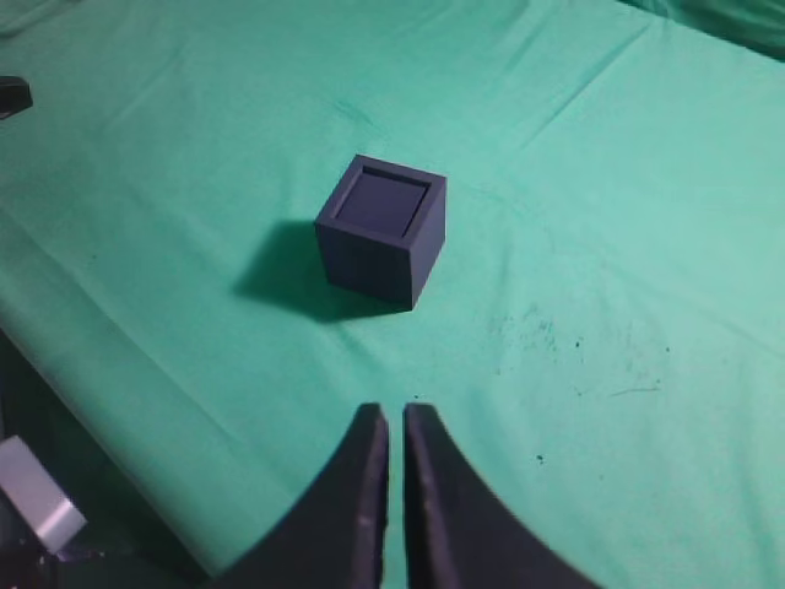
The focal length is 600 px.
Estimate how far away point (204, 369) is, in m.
0.481
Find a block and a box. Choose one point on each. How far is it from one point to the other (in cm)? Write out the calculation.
Block: pixel (382, 204), depth ≈ 47.3 cm
Box: pixel (369, 263), depth ≈ 47.5 cm
Offset across the image ≈ 4.7 cm
Depth offset = 47.5 - 47.3 = 0.2 cm
Distance = √(offset across the image² + depth offset²) = √(4.7² + 0.2²) = 4.7 cm
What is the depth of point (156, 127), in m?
0.669
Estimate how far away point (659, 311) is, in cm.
49.4
